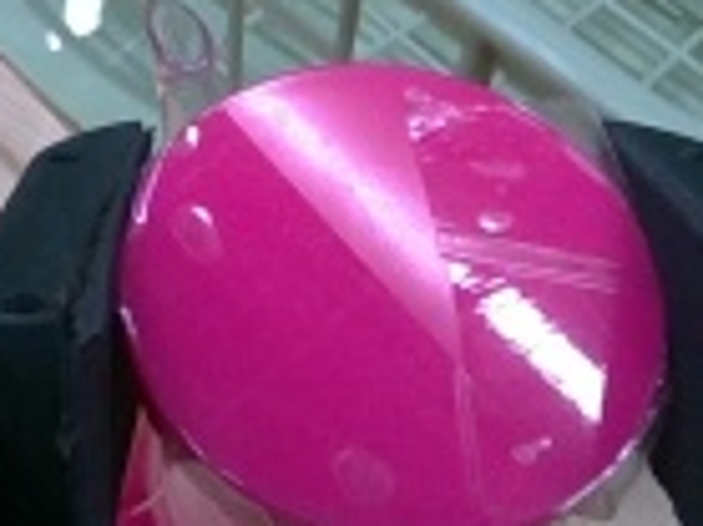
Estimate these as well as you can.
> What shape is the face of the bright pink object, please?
Round, like a disc
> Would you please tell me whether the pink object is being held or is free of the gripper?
It appears to be held between the two dark gripper fingers.
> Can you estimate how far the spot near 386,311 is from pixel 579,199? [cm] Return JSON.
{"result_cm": 2.0}
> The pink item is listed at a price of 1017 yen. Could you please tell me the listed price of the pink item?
The pink item is listed at 1017 yen.
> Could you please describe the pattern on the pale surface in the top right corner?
It has a grid-like pattern of openings separated by pale bars.
